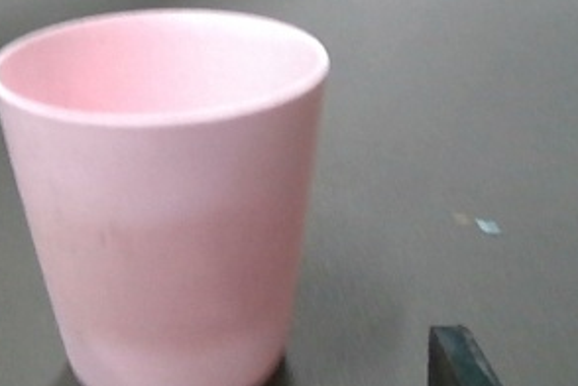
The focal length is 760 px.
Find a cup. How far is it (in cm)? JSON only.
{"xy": [160, 205], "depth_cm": 14.7}
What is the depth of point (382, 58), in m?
0.430
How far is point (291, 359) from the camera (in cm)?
20.1
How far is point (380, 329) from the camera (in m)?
0.211
